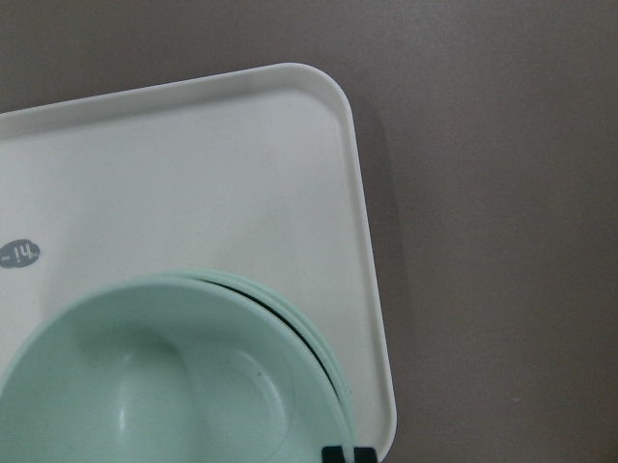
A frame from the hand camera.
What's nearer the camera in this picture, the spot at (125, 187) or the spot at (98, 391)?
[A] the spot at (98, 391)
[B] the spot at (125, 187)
[A] the spot at (98, 391)

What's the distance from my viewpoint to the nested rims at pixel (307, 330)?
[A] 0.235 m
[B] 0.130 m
[A] 0.235 m

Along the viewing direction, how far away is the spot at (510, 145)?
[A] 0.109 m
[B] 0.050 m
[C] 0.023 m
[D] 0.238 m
[D] 0.238 m

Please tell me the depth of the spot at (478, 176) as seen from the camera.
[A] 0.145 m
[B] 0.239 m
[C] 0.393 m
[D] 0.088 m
[B] 0.239 m

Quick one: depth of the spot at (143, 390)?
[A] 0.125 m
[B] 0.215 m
[B] 0.215 m

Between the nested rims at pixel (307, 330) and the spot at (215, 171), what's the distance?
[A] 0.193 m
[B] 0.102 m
[B] 0.102 m

